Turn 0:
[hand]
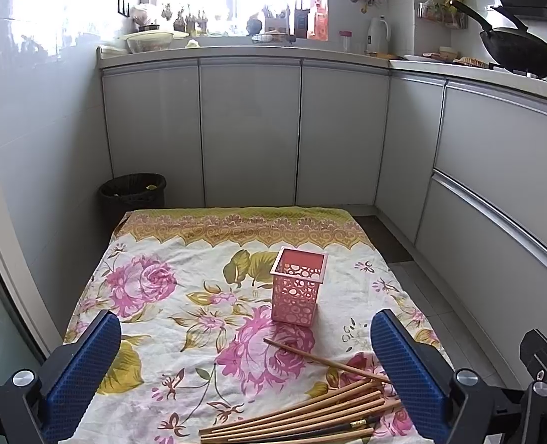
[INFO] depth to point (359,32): 1.492 m
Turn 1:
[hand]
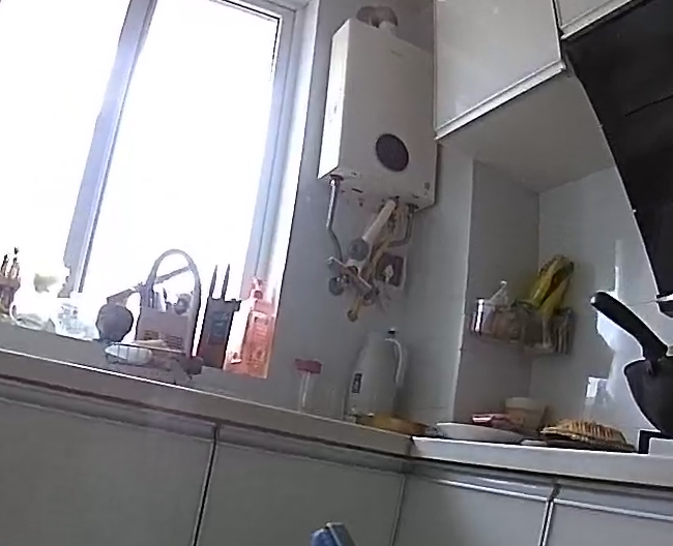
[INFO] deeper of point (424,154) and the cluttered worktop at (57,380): Point (424,154)
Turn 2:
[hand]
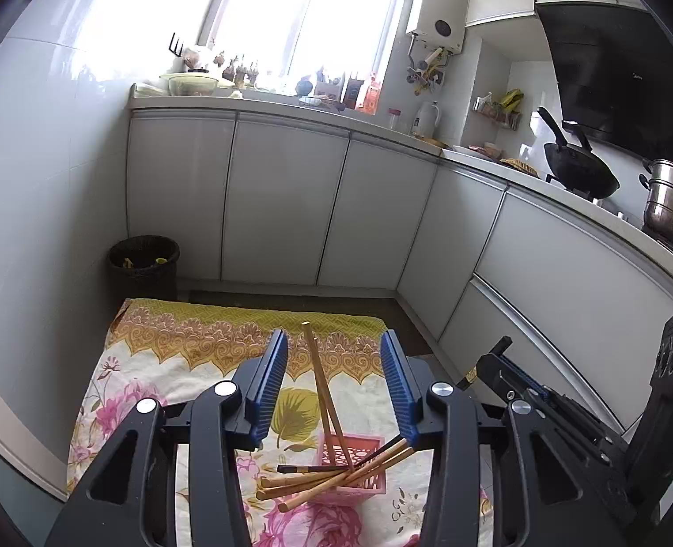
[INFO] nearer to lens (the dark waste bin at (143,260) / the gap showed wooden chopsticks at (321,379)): The gap showed wooden chopsticks
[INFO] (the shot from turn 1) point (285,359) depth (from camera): 1.681 m
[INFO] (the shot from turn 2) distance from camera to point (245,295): 1.086 m
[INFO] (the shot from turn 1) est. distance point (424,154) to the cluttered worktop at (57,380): 1.257 m
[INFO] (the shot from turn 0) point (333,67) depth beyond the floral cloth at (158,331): 0.680 m
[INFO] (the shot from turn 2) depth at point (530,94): 0.940 m
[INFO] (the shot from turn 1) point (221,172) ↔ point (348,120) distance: 0.410 m
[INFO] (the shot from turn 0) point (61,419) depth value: 0.057 m
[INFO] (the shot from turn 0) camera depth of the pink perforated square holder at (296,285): 0.444 m
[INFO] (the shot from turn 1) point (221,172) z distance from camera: 1.857 m
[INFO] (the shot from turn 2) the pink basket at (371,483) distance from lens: 0.230 m
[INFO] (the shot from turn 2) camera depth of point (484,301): 0.785 m
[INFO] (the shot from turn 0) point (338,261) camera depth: 0.645 m
